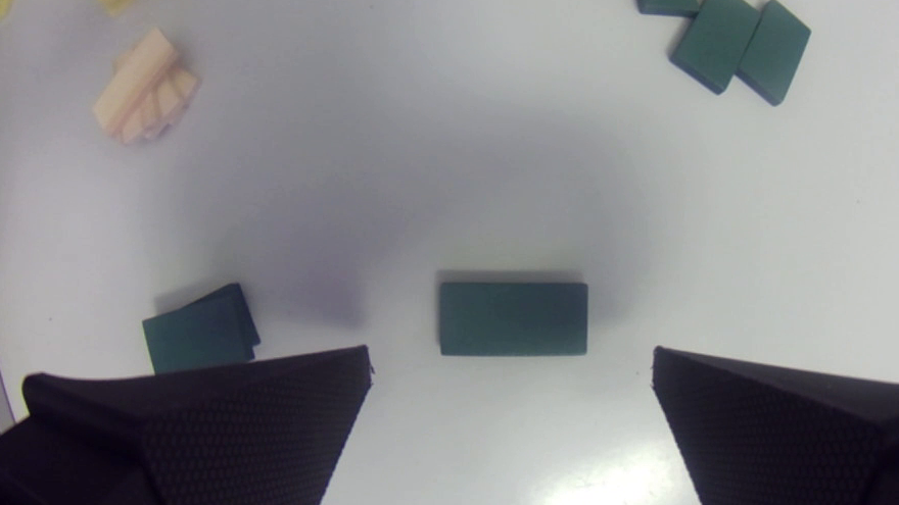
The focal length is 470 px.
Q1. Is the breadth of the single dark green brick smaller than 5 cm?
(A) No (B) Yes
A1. B

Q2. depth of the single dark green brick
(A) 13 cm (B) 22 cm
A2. A

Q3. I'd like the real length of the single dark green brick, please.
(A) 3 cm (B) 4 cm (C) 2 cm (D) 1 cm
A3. B

